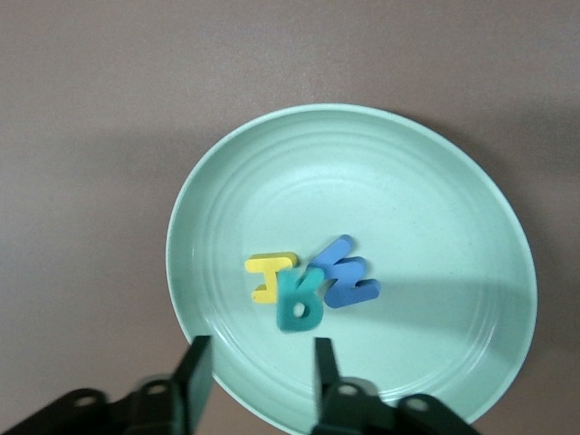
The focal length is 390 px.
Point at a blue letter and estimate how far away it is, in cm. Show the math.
Position in the image: (344, 275)
Edge pixels: (326, 248), (358, 302)
Size in pixels = sqrt((358 - 326)^2 + (302 - 248)^2) = 63 px
True size: about 3.6 cm
Distance = focal length * true size / size in pixels = 390 * 3.6 / 63 = 22.3 cm
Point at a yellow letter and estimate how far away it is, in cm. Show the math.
Position in the image: (269, 276)
Edge pixels: (270, 254), (273, 303)
Size in pixels = sqrt((273 - 270)^2 + (303 - 254)^2) = 49 px
True size: about 3.1 cm
Distance = focal length * true size / size in pixels = 390 * 3.1 / 49 = 24.7 cm
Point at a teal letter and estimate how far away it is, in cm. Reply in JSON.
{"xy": [300, 305], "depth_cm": 23.6}
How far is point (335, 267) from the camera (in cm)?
21.9
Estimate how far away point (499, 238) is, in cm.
17.9
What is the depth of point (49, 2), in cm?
24.9
